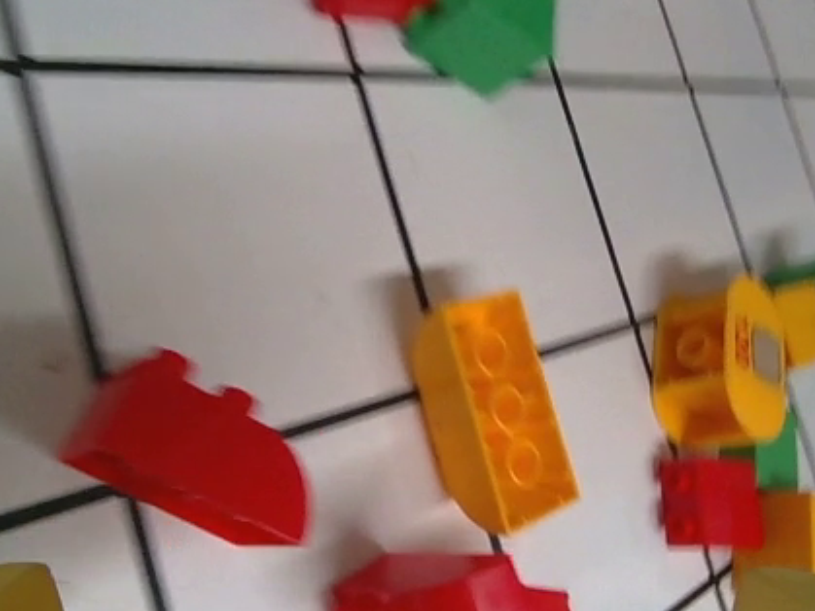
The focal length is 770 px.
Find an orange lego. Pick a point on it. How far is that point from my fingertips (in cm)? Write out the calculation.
Where the fingertips would meet: at (396, 603), depth ~ 9.4 cm
Orange lego: at (802, 304), depth ~ 31.2 cm
Ahead = object depth - fingertip depth = 31.2 - 9.4 = 21.8 cm
Right of the fingertips ~ 16.9 cm
Down from the fingertips ~ -4.2 cm
Distance = sqrt(ahead**2 + right**2 + down**2) = sqrt(21.8**2 + 16.9**2 + (-4.2)**2) = 27.9 cm
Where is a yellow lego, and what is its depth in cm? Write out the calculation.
Location: (491, 417)
Edges: (456, 304), (522, 525)
Apparent size = sqrt((522 - 456)**2 + (525 - 304)**2) = 231 px
Actual size ~ 6.3 cm
Depth = focal length * actual size / apparent size = 770 * 6.3 / 231 = 21.0 cm
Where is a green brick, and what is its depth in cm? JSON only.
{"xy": [487, 32], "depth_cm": 24.0}
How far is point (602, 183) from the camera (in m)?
0.303
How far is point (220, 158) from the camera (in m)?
0.205
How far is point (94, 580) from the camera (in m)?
0.163
